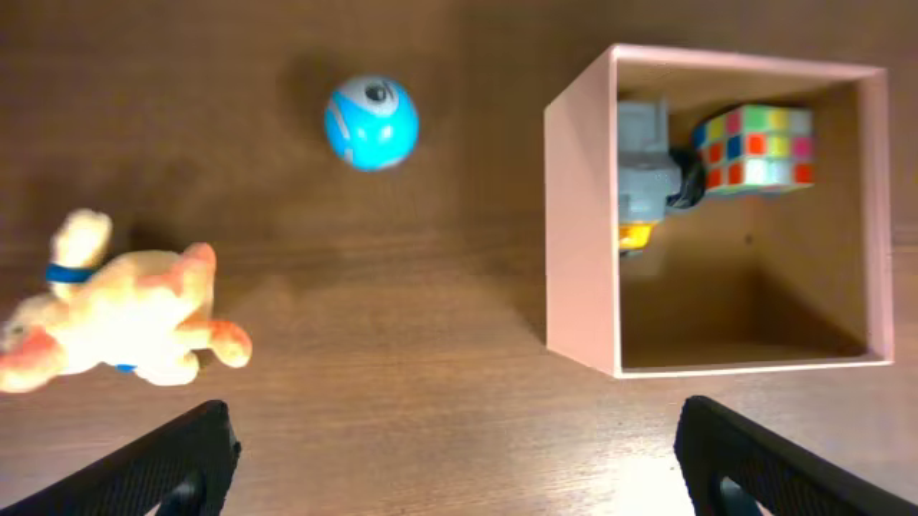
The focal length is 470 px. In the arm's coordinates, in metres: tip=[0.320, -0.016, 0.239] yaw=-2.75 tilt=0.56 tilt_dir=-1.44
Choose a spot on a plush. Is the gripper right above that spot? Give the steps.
Plush: pixel (119, 316)
Spot straight below the gripper: (403, 334)
Error right in the picture: about -0.155 m
Error up in the picture: about 0.015 m
Picture right, in the arm's axes = (cos(yaw), sin(yaw)) = (cos(-2.75), sin(-2.75)) = (-0.924, -0.382)
Picture up, in the arm's axes = (-sin(yaw), cos(yaw)) = (0.382, -0.924)
Move = error right * picture right + error up * picture up = -0.155 * (-0.924, -0.382) + 0.015 * (0.382, -0.924) = (0.149, 0.045) m
New position = tip + move = (0.320, -0.016) + (0.149, 0.045) = (0.469, 0.029) m
Distance to move = sqrt(0.149^2 + 0.045^2) = 0.156 m
Lined up (within 0.02 m)? 0.156 >= 0.02, so no
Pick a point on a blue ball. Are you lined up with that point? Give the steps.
Blue ball: pixel (370, 115)
Spot straight below the gripper: (403, 334)
Error right in the picture: about -0.026 m
Error up in the picture: about 0.137 m
Picture right, in the arm's axes = (cos(yaw), sin(yaw)) = (cos(-2.75), sin(-2.75)) = (-0.924, -0.382)
Picture up, in the arm's axes = (-sin(yaw), cos(yaw)) = (0.382, -0.924)
Move = error right * picture right + error up * picture up = -0.026 * (-0.924, -0.382) + 0.137 * (0.382, -0.924) = (0.076, -0.117) m
New position = tip + move = (0.320, -0.016) + (0.076, -0.117) = (0.396, -0.133) m
Distance to move = sqrt(0.076^2 + (-0.117)^2) = 0.140 m
Lined up (within 0.02 m)? 0.140 >= 0.02, so no
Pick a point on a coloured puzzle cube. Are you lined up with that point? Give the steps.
Coloured puzzle cube: pixel (753, 142)
Spot straight below the gripper: (403, 334)
Error right in the picture: about 0.241 m
Error up in the picture: about 0.138 m
Picture right, in the arm's axes = (cos(yaw), sin(yaw)) = (cos(-2.75), sin(-2.75)) = (-0.924, -0.382)
Picture up, in the arm's axes = (-sin(yaw), cos(yaw)) = (0.382, -0.924)
Move = error right * picture right + error up * picture up = 0.241 * (-0.924, -0.382) + 0.138 * (0.382, -0.924) = (-0.170, -0.220) m
New position = tip + move = (0.320, -0.016) + (-0.170, -0.220) = (0.150, -0.236) m
Distance to move = sqrt((-0.170)^2 + (-0.220)^2) = 0.278 m
Lined up (within 0.02 m)? 0.278 >= 0.02, so no
